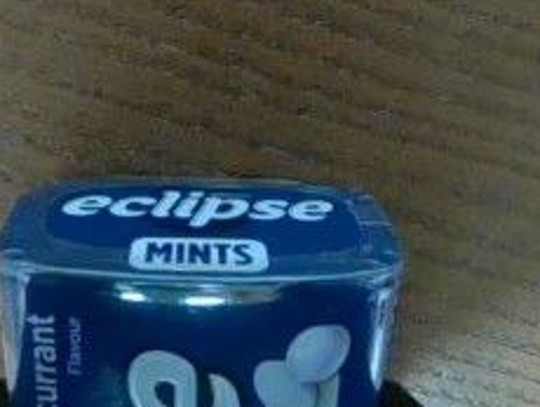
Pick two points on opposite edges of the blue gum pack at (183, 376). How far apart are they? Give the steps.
Actual size ≈ 3.7 cm
Opposite edges: (8, 376), (381, 376)
Apparent size = 381 − 8 = 373 px
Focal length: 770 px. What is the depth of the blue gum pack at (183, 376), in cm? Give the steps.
Distance from the camera = focal length × actual size ÷ apparent size = 770 × 3.7 ÷ 373 = 7.6 cm
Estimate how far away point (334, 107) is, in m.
0.090
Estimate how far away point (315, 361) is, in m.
0.072
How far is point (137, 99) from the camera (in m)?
0.090
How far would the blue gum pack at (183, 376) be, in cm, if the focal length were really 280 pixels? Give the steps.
Distance from the camera = focal length × actual size ÷ apparent size = 280 × 3.7 ÷ 373 = 2.8 cm
